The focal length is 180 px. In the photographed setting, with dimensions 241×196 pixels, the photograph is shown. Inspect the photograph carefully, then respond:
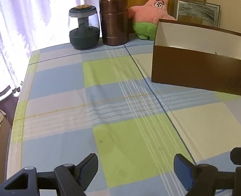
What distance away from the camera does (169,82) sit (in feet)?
1.599

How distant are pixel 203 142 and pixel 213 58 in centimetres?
21.3

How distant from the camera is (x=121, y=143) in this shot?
0.358 meters

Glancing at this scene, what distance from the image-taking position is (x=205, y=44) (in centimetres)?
61.0

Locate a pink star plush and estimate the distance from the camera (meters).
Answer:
(155, 11), 0.635 meters

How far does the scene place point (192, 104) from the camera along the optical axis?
431 mm

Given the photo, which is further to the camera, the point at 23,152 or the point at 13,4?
the point at 13,4

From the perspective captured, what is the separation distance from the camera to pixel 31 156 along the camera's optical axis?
335 mm

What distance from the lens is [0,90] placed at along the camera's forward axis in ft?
5.276

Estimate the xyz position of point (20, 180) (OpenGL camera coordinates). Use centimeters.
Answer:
(-5.4, -4.2, -7.6)

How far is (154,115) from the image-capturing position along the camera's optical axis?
1.357 ft

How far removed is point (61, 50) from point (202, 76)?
53.8 centimetres

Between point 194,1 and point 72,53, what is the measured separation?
0.582 m

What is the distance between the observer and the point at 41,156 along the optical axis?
1.099ft

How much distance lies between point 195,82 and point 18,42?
1.557 meters

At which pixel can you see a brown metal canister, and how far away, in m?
[114,20], 0.627 m

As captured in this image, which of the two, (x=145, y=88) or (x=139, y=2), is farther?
(x=139, y=2)

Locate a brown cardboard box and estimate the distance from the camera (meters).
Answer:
[202, 74], 0.440 meters

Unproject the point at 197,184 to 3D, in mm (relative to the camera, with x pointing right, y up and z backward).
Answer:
(35, -40, -70)

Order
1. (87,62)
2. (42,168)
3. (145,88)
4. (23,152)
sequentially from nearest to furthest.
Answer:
(42,168) → (23,152) → (145,88) → (87,62)
